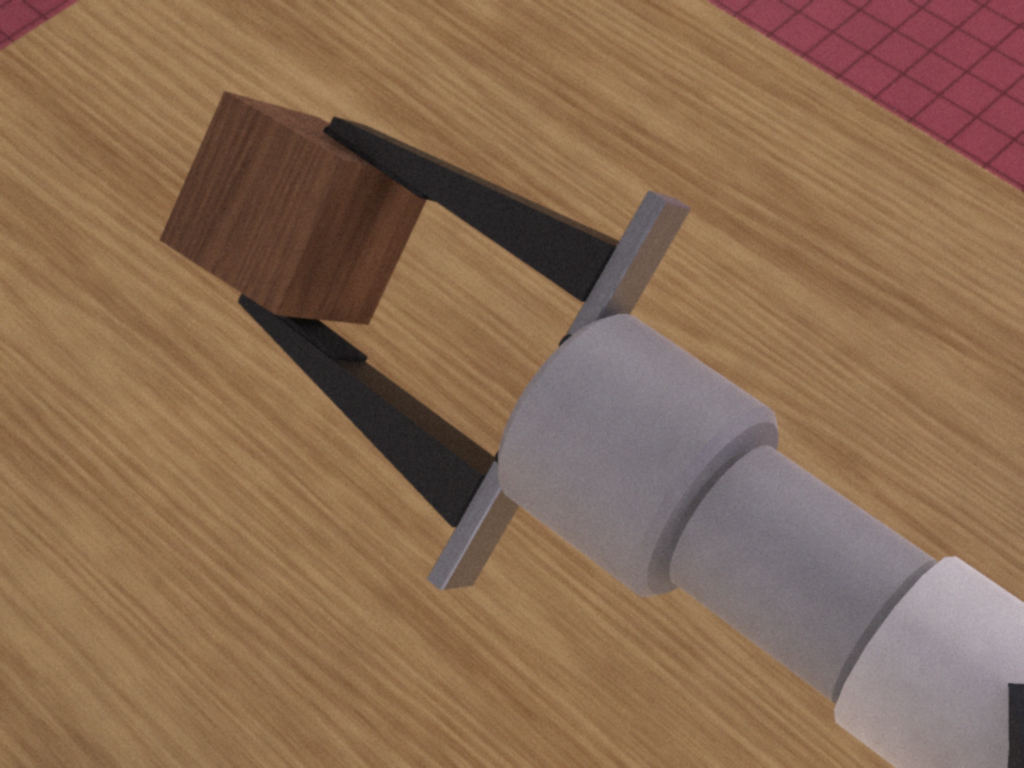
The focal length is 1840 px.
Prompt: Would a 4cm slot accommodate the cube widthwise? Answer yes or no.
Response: no

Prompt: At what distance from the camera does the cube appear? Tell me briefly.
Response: Somewhere near 50.3cm.

